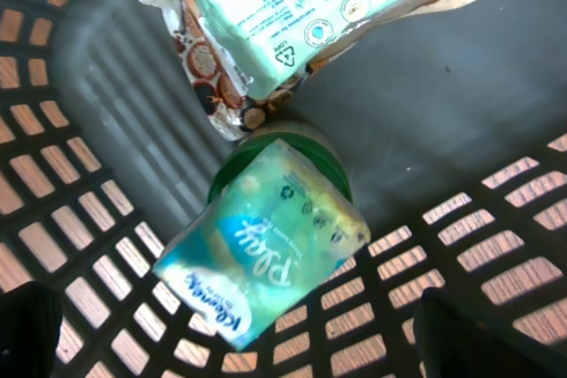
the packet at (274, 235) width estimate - 4.9cm
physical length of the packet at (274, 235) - 7.6cm
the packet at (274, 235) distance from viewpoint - 14.0cm
